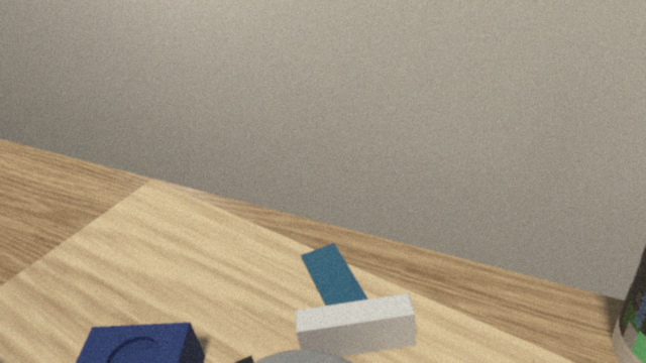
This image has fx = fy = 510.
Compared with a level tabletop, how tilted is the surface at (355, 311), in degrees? 0
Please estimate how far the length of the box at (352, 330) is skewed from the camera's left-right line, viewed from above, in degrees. 5
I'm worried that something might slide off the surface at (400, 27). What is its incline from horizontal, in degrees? 90
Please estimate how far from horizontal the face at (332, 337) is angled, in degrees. 90
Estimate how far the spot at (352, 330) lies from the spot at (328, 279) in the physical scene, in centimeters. 6
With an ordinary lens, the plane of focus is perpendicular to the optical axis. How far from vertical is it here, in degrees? 37
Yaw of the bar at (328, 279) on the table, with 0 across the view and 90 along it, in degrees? 69
